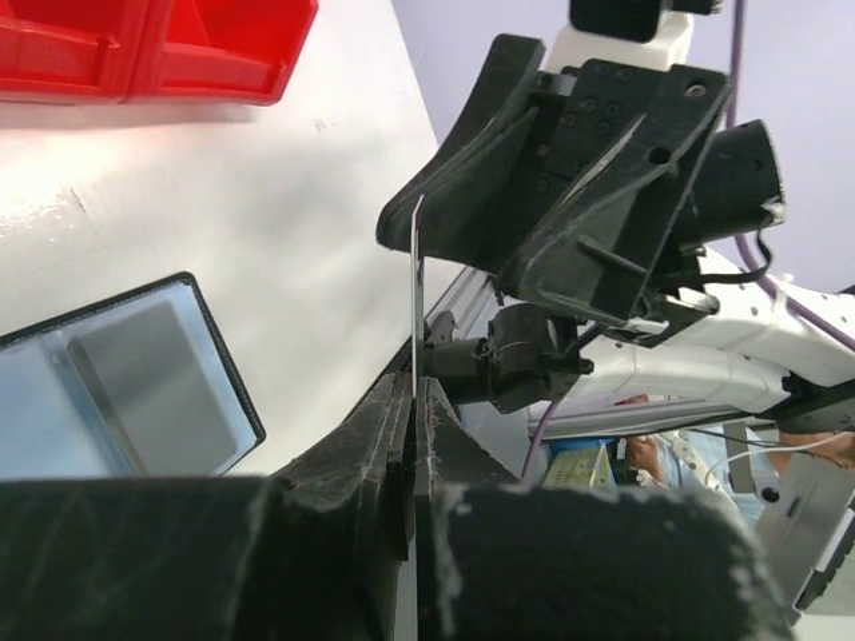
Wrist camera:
Can you tell me the distance from the gripper's fingers to the red plastic bin at x=67, y=50 (millimeters)? Tell me briefly. The red plastic bin at x=67, y=50 lies roughly 187 mm from the fingertips.
